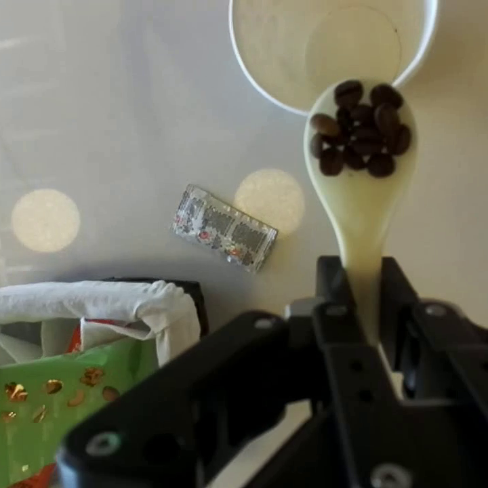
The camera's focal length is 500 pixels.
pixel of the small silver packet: 224,228
